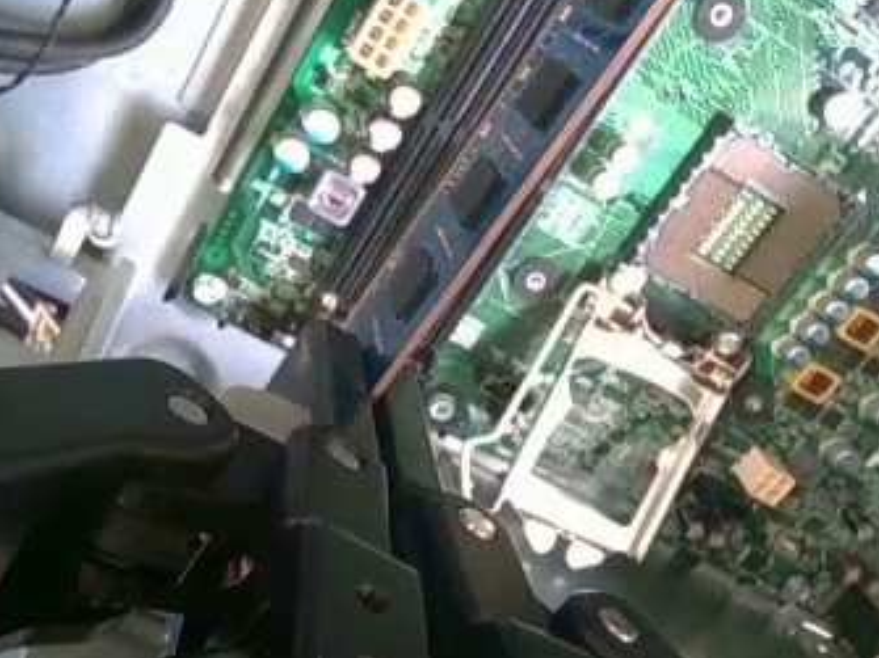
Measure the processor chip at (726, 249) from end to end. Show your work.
Actual size ~ 4.0 cm
Opposite edges: (695, 298), (786, 161)
Apparent size = sqrt((786 - 695)**2 + (298 - 161)**2) = 164 px
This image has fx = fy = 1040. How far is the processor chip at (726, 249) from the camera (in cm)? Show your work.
Depth = focal length * actual size / apparent size = 1040 * 4.0 / 164 = 25.4 cm
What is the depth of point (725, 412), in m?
0.29
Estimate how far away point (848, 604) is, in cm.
31.8
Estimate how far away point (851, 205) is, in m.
0.26
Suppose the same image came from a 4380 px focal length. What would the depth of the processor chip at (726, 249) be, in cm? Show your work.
Depth = focal length * actual size / apparent size = 4380 * 4.0 / 164 = 106.8 cm
